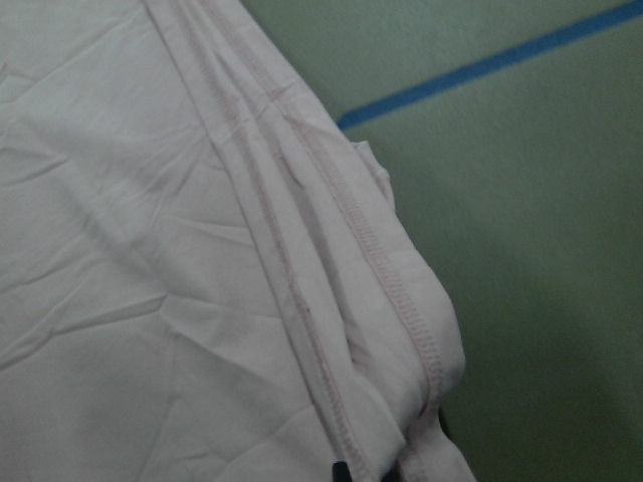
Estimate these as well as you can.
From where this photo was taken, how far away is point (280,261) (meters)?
0.220 meters
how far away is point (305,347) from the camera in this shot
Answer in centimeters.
20.1 centimeters
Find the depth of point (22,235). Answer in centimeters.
27.7 centimeters
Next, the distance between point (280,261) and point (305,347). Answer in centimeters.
4.3 centimeters
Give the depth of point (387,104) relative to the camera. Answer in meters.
0.247 meters
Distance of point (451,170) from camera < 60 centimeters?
yep
